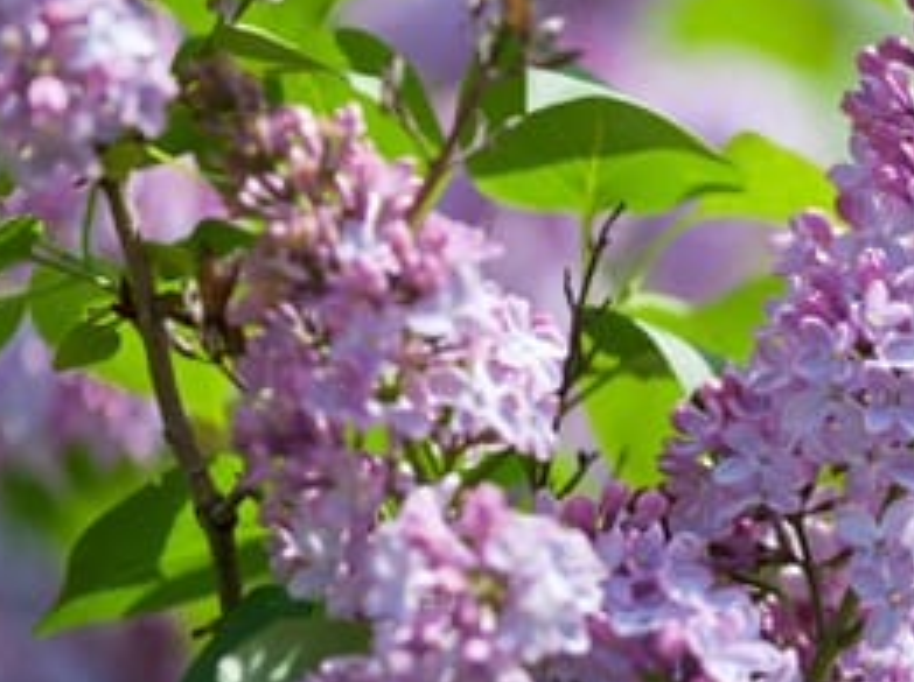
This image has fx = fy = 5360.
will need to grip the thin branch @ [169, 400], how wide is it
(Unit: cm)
0.4 centimeters
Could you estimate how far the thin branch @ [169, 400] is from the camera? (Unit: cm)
85.7 centimeters
